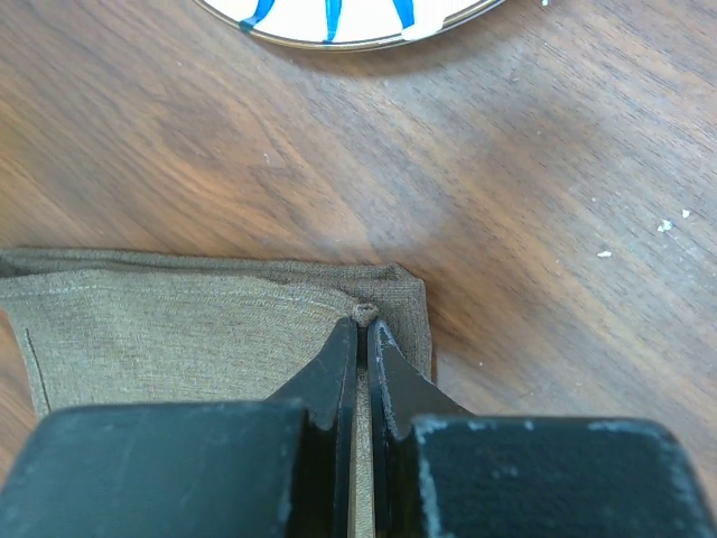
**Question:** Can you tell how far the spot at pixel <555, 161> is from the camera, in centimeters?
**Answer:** around 15 cm

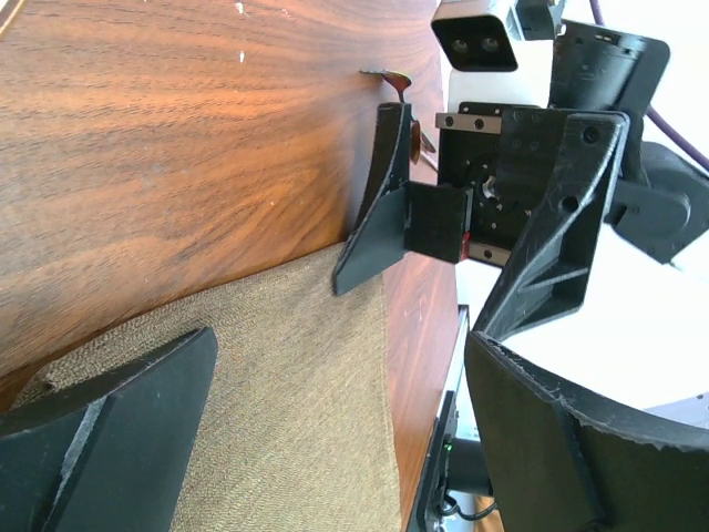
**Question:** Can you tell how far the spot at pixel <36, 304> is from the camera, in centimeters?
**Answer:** around 10 cm

